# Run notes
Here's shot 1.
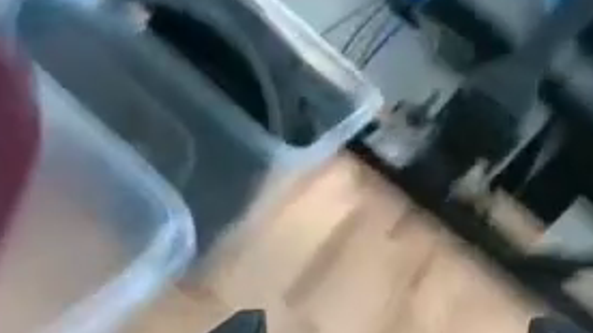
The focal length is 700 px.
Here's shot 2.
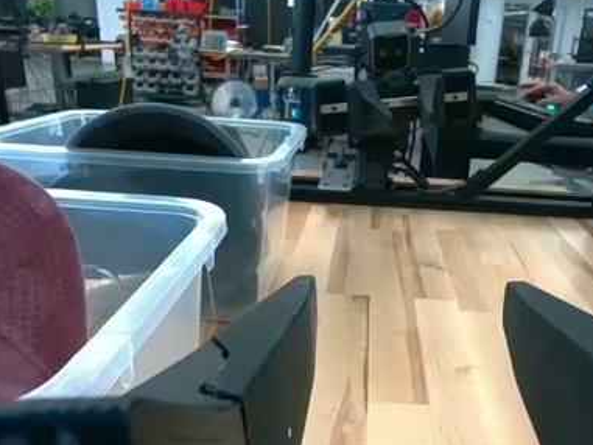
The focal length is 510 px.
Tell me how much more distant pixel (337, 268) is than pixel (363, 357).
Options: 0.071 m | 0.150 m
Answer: 0.150 m
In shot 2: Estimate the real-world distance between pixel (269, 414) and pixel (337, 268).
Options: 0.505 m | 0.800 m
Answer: 0.505 m
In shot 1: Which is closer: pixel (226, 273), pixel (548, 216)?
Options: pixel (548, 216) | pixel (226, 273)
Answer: pixel (226, 273)
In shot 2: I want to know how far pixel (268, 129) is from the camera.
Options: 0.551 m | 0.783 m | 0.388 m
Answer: 0.551 m
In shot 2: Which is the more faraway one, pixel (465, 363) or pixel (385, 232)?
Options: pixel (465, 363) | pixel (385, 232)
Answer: pixel (385, 232)
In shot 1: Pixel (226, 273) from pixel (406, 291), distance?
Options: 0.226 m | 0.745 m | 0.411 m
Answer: 0.226 m
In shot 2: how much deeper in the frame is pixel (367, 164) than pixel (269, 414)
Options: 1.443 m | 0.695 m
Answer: 0.695 m
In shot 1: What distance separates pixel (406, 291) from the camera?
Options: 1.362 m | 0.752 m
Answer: 0.752 m
